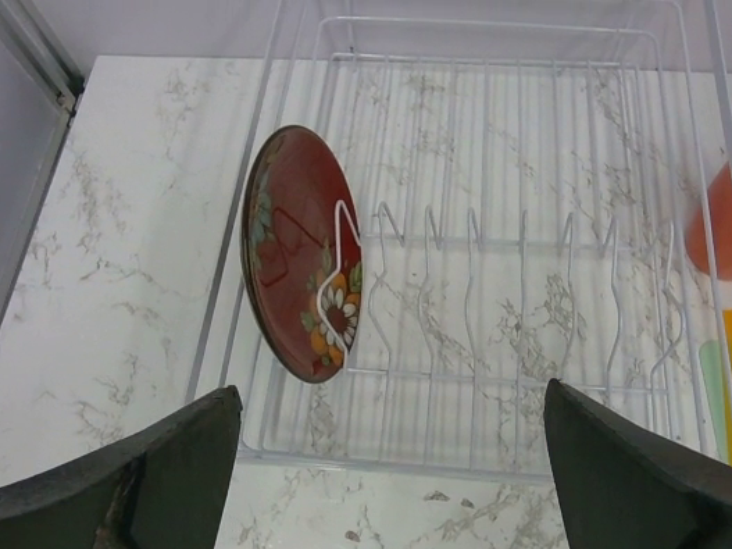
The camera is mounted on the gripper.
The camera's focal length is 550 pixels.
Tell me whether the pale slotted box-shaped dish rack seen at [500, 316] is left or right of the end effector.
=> right
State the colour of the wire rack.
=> white
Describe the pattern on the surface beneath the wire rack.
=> grey marble-like veins
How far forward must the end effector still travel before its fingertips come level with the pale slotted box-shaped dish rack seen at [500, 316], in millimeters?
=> 193
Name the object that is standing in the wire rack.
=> a plate
